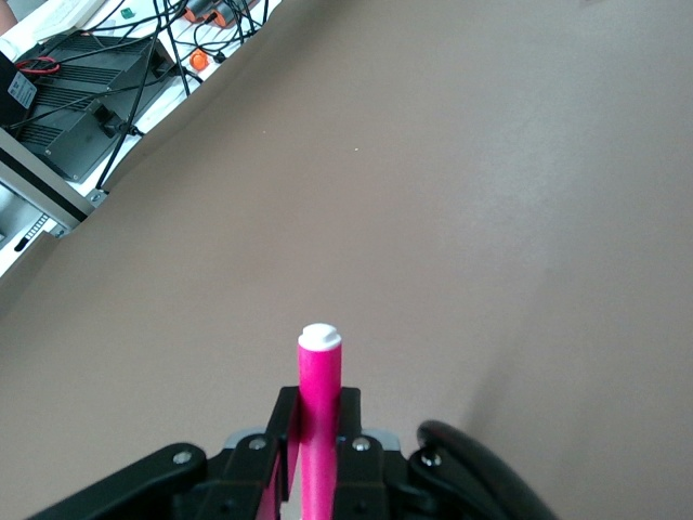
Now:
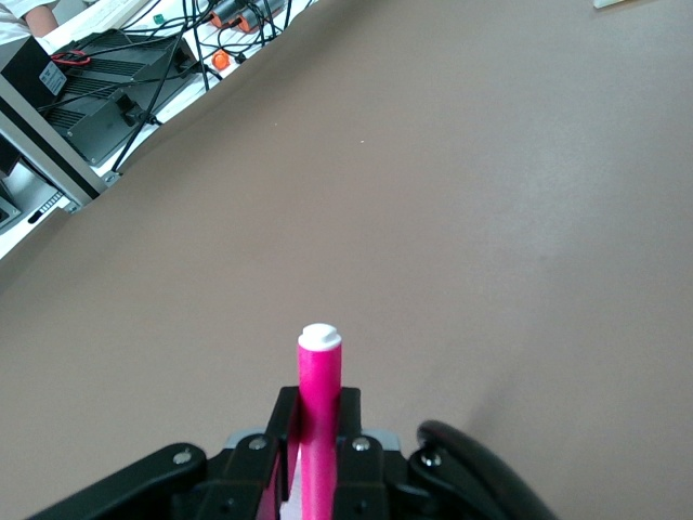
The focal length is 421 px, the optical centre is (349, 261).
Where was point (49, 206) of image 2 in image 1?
[35, 231]
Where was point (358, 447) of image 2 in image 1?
on the gripper
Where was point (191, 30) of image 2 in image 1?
[165, 30]
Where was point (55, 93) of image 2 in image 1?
[27, 106]
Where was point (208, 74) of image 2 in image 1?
[187, 76]
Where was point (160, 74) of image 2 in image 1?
[138, 80]
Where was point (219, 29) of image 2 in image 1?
[193, 25]
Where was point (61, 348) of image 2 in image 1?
[65, 383]
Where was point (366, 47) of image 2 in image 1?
[351, 42]
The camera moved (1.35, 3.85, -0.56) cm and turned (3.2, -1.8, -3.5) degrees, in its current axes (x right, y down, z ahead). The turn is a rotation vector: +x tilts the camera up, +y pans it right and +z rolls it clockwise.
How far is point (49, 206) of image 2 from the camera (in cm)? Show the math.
Same point in image 1: (35, 231)
Lens distortion: small
Without the rotation = (35, 231) rotated by (-3.2, 1.8, 3.5) degrees = (58, 237)
Disparity in y = 237 - 206 = 31 px
Pixels from centre = 237 - 261 = -24 px
Depth = (focal length · move down - pixels from centre · move ahead) / disparity = (421 · 3.85 - (-24) · (-0.56)) / 31 = (1620.85 - 13.44) / 31 = 1607.41 / 31 = 51.9 cm
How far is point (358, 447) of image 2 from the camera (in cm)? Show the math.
Same point in image 1: it moves with the camera, so can't triangulate
Estimated depth ≈ 11.5 cm
